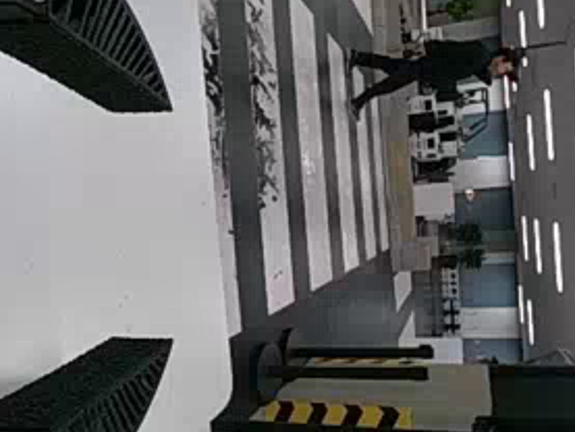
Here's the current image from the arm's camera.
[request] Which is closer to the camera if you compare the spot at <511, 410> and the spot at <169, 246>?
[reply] In the depth comparison of the spot at <511, 410> and the spot at <169, 246>, the closer one is the spot at <169, 246>.
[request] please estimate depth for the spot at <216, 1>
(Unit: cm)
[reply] The range from the camera to the spot at <216, 1> is 233 cm.
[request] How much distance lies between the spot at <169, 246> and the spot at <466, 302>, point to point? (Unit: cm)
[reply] From the spot at <169, 246> to the spot at <466, 302> it is 1231 cm.
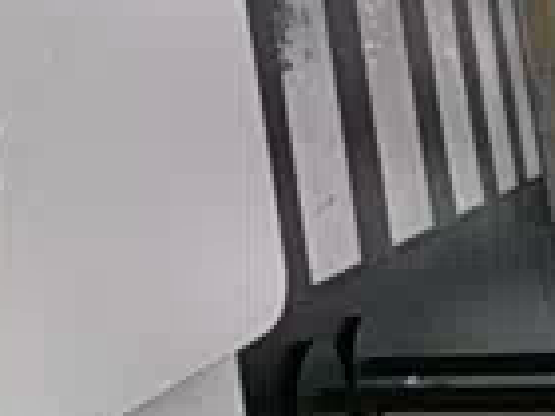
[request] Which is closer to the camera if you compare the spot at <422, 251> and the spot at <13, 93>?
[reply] In the depth comparison of the spot at <422, 251> and the spot at <13, 93>, the closer one is the spot at <13, 93>.
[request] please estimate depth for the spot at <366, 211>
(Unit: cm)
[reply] The range from the camera to the spot at <366, 211> is 298 cm.
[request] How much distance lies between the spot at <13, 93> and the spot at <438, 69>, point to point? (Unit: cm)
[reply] From the spot at <13, 93> to the spot at <438, 69> it is 380 cm.
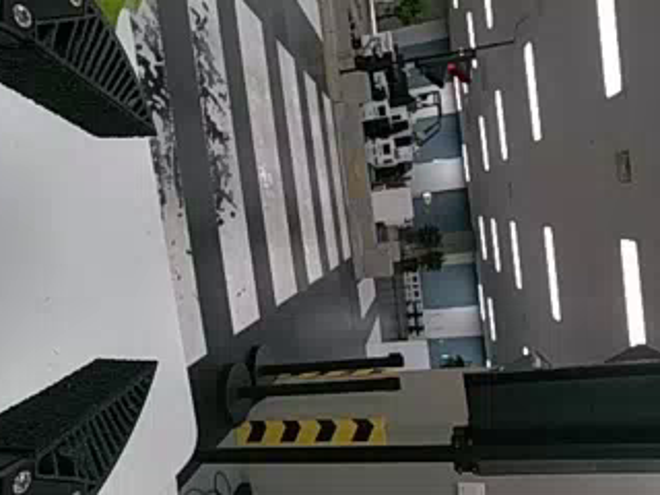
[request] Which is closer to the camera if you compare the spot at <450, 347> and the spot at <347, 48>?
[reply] In the depth comparison of the spot at <450, 347> and the spot at <347, 48>, the closer one is the spot at <347, 48>.
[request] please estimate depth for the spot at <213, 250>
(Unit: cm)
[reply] The range from the camera to the spot at <213, 250> is 237 cm.
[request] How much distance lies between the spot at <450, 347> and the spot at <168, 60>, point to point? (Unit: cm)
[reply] From the spot at <450, 347> to the spot at <168, 60> it is 1324 cm.
